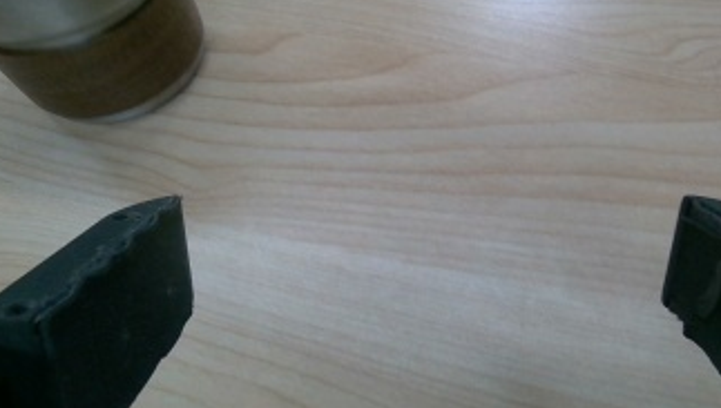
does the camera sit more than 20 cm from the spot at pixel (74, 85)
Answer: no
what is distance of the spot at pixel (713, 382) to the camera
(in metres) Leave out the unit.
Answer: 0.124
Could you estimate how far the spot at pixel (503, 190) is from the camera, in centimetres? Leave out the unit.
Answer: 15.5
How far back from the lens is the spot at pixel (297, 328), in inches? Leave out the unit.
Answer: 5.5
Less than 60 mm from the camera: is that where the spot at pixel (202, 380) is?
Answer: no
